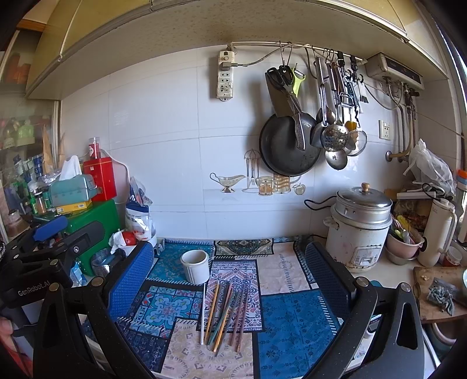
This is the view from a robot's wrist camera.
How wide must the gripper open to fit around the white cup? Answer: 8.6 cm
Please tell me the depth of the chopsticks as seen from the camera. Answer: 44.2 cm
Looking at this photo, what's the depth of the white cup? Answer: 52.4 cm
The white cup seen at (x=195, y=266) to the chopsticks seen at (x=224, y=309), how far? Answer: 16.3 cm
